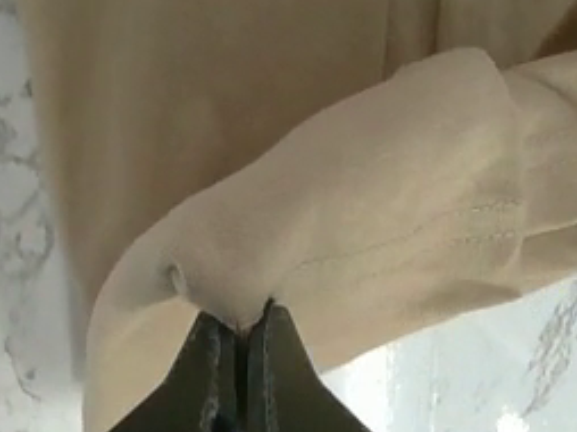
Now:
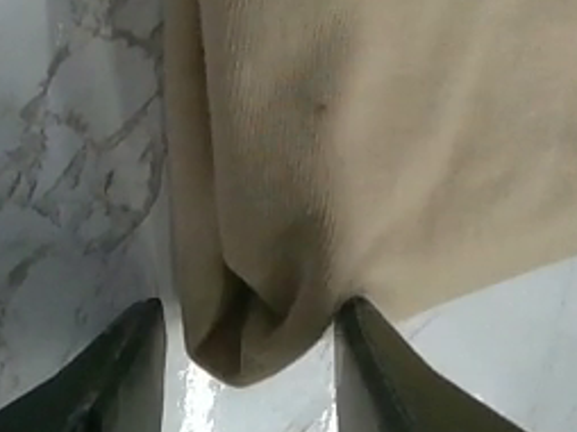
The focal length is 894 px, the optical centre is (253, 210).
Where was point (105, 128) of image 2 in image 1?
[10, 209]
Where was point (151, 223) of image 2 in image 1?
[51, 261]
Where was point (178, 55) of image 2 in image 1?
[47, 166]
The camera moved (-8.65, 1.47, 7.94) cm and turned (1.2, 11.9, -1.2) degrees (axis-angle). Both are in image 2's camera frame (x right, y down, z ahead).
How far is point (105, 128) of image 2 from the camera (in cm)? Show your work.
Match in image 1: (10, 209)
Lens distortion: small
With the camera's turn undone = (10, 209) rotated by (-1.2, -11.9, 1.2) degrees = (-205, 221)
Shift in x = -205 - 105 = -310 px
Pixels from centre = -205 - 253 = -458 px
Depth = (focal length * move right - pixels from centre * move ahead) / shift = (894 * (-8.65) - (-458) * 7.94) / (-310) = (-7733.1 - (-3636.52)) / (-310) = -4096.58 / (-310) = 13.2 cm
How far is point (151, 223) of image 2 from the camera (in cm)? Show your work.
Match in image 1: (51, 261)
Lens distortion: small
With the camera's turn undone = (51, 261) rotated by (-1.2, -11.9, 1.2) degrees = (-159, 278)
Shift in x = -159 - 151 = -310 px
Pixels from centre = -159 - 253 = -412 px
Depth = (focal length * move right - pixels from centre * move ahead) / shift = (894 * (-8.65) - (-412) * 7.94) / (-310) = (-7733.1 - (-3271.28)) / (-310) = -4461.82 / (-310) = 14.4 cm
